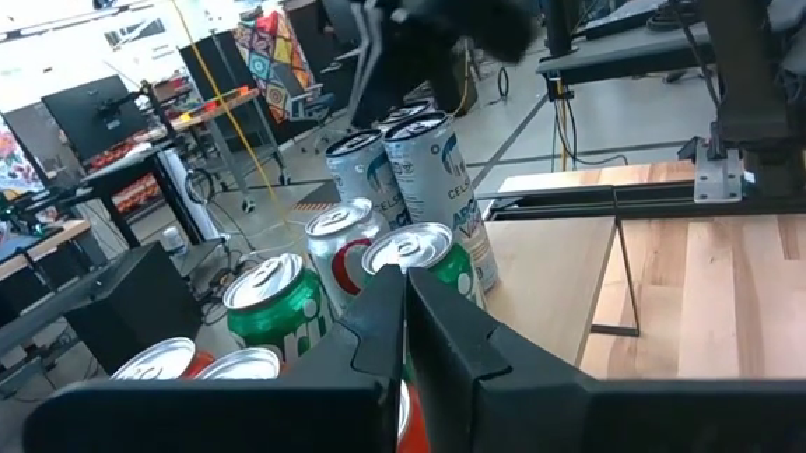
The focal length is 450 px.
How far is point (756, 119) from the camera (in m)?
0.506
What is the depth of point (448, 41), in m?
0.262
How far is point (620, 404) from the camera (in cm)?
3.5
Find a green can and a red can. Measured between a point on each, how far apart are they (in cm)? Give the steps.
Green can: pixel (276, 298), depth ~ 27.0 cm
Red can: pixel (170, 361), depth ~ 24.4 cm
Gap in the image plane ~ 6.0 cm
Depth gap = 27.0 - 24.4 = 2.6 cm
Total distance = sqrt(gap in the image plane**2 + depth gap**2) = sqrt(6.0**2 + 2.6**2) = 6.5 cm
